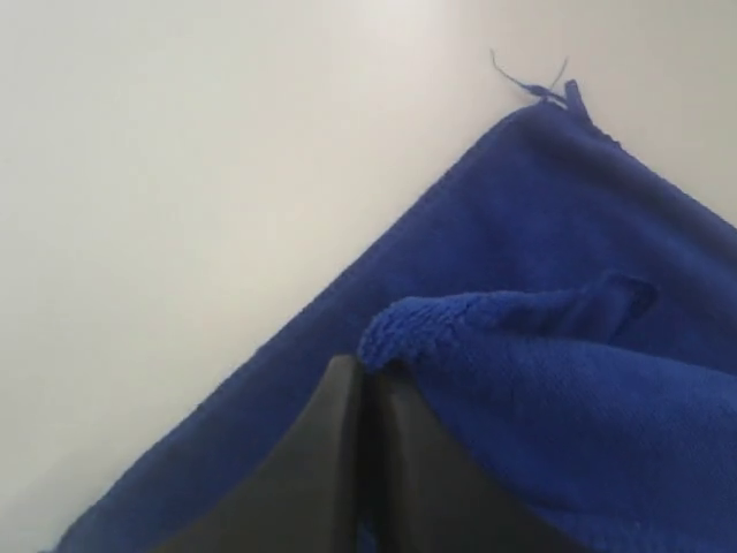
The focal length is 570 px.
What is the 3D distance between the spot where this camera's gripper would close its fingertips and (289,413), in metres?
0.106

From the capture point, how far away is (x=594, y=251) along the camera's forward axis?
0.761 feet

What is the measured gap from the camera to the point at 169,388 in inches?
9.20

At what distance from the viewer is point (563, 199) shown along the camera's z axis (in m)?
0.242

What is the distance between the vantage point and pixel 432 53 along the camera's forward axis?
0.270 m

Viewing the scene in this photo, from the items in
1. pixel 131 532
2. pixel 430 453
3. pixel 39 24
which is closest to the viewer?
pixel 430 453

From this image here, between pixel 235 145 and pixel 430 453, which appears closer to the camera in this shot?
pixel 430 453

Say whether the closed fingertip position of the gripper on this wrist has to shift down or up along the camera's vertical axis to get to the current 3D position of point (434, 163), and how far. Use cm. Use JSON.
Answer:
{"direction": "up", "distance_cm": 7.2}

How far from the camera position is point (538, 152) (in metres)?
0.249

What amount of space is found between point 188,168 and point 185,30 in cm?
7.8

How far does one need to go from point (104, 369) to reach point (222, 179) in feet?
0.315

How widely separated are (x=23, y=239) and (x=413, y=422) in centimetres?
24.4

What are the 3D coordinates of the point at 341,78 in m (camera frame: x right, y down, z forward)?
(-0.012, -0.083, 0.271)

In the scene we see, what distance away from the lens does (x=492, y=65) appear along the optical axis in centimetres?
27.0

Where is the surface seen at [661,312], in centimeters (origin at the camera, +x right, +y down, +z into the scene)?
(11.4, 2.3, 22.2)

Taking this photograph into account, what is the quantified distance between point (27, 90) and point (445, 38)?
0.699ft

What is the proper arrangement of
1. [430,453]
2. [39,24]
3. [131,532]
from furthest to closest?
[39,24] → [131,532] → [430,453]

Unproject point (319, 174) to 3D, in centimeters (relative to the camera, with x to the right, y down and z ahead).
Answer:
(-2.1, -3.6, 25.6)

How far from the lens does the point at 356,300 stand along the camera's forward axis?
232 mm

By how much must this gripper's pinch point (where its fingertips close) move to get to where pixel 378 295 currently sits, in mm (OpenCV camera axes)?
(5, -14, 113)

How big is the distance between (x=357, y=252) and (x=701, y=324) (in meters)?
0.137

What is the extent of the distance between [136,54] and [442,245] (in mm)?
185

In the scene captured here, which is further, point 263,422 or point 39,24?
point 39,24

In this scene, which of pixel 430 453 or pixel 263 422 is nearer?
pixel 430 453

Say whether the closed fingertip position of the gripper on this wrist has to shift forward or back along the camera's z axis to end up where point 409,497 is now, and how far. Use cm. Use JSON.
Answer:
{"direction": "back", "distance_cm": 5.0}

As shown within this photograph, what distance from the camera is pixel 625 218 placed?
0.768 feet

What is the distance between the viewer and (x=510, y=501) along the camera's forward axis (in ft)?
0.229
